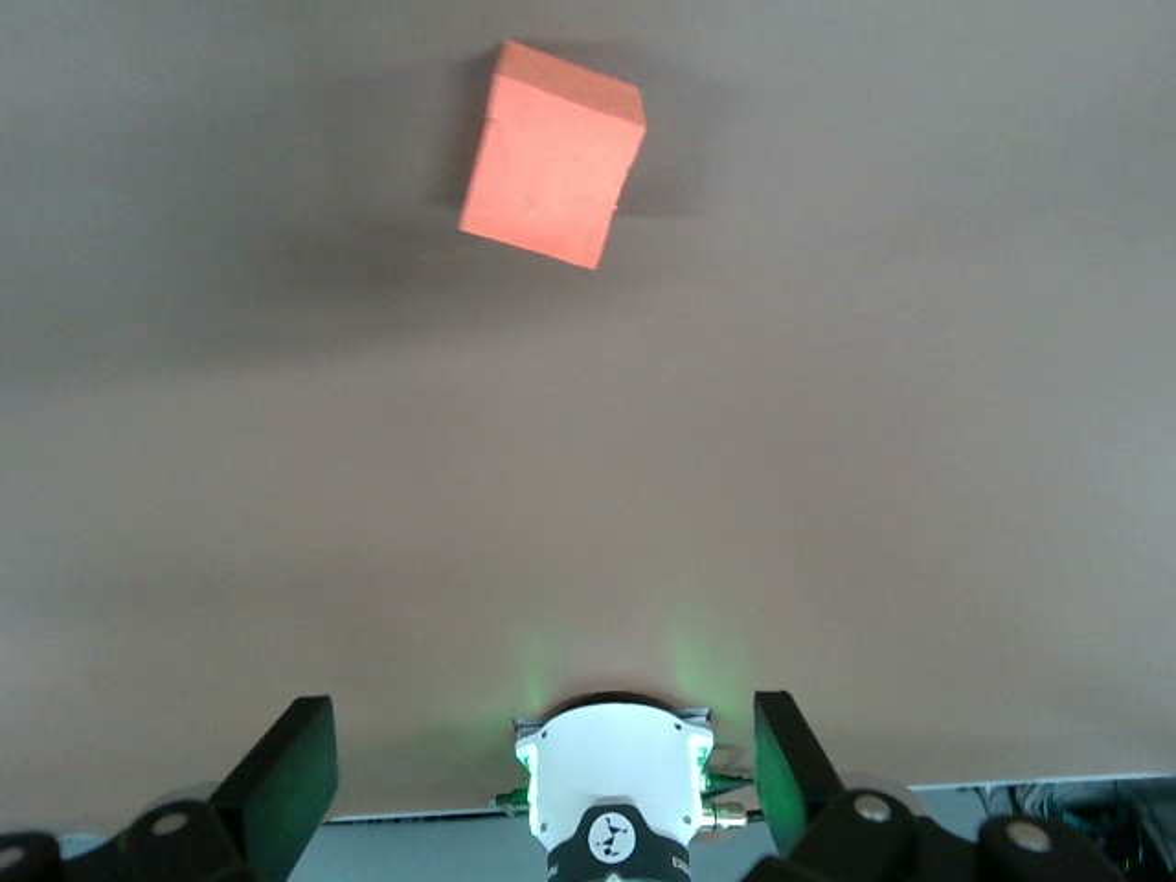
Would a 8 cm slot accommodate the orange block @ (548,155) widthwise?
yes
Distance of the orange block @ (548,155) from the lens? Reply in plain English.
Around 27.4 cm.
